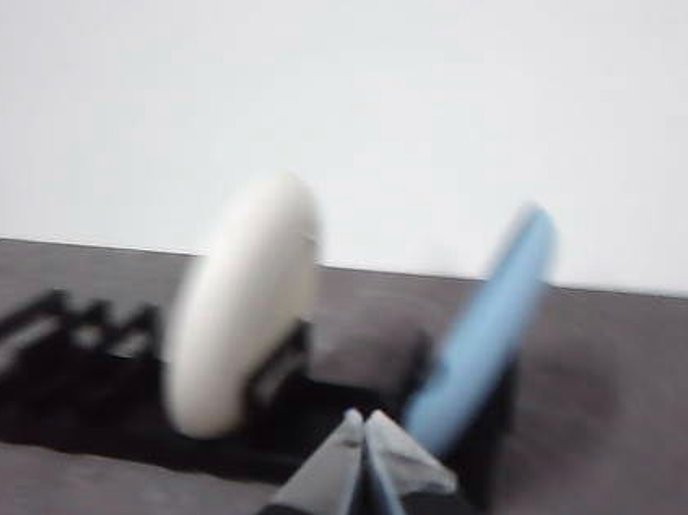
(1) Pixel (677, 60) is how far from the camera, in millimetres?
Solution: 692 millimetres
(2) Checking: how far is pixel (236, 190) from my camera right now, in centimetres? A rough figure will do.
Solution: 88 centimetres
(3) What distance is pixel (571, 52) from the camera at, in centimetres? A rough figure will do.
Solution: 72 centimetres
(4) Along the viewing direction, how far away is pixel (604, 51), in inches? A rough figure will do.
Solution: 28 inches
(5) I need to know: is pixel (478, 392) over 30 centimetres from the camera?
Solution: yes
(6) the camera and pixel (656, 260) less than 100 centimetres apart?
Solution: yes
